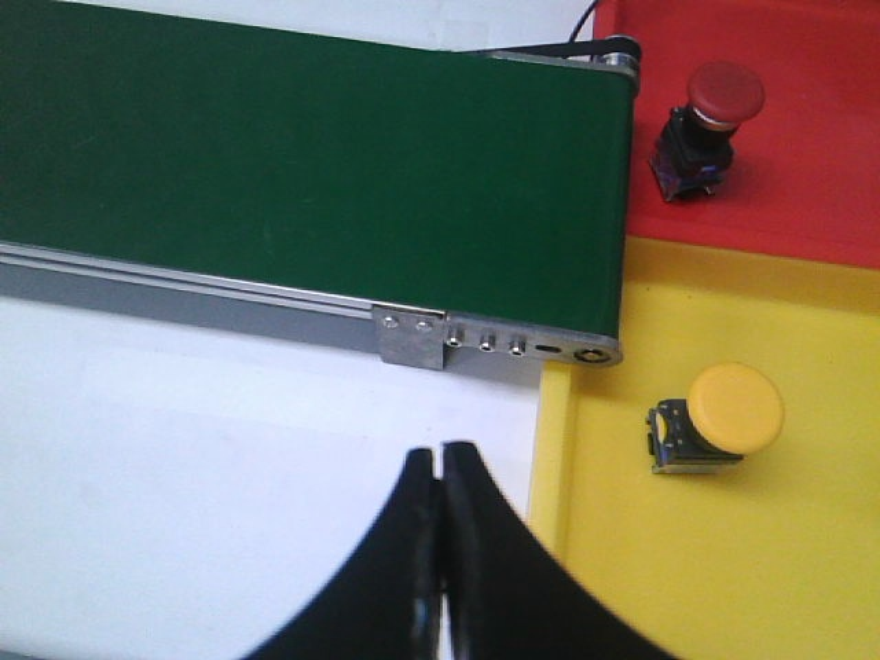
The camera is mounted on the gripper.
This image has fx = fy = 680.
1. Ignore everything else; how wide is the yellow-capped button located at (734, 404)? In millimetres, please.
I'd estimate 37 mm.
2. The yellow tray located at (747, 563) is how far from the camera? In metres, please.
It's about 0.323 m away.
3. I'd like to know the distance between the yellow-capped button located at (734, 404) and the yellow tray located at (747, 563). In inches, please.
approx 3.9 in
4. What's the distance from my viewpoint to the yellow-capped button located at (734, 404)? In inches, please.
Around 10.8 in.
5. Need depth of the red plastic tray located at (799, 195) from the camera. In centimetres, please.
Roughly 40.6 cm from the viewpoint.
